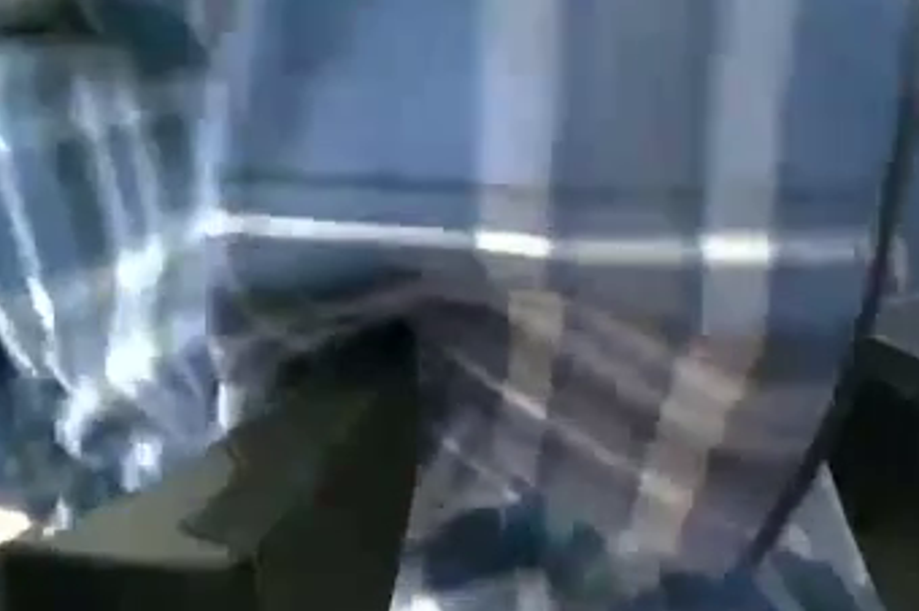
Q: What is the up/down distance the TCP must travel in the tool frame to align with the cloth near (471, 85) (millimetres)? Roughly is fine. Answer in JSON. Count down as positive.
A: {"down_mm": -39}
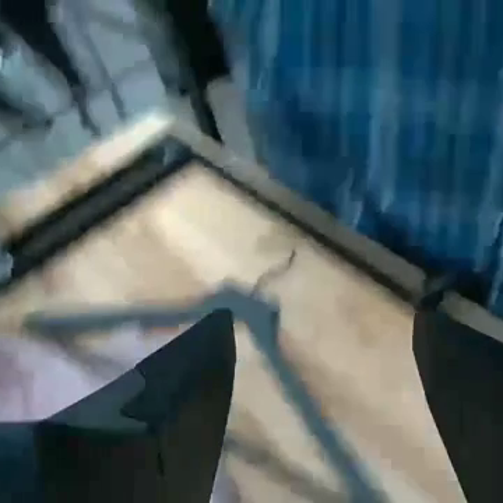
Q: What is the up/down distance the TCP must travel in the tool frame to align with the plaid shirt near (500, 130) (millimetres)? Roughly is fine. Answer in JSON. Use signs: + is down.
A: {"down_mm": -25}
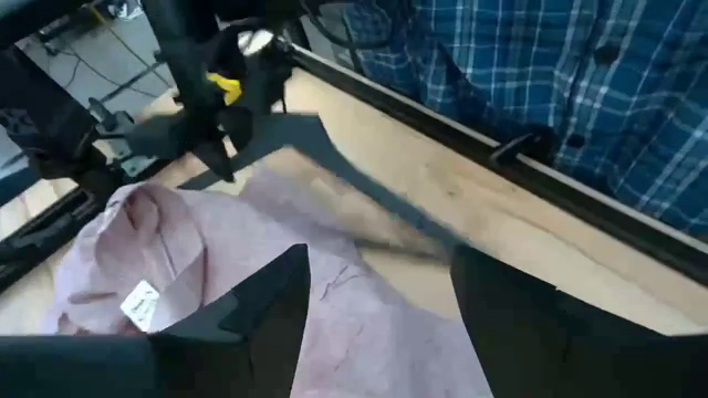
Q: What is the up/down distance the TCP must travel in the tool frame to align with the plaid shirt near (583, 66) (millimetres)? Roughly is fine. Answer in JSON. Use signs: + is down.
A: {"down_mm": -56}
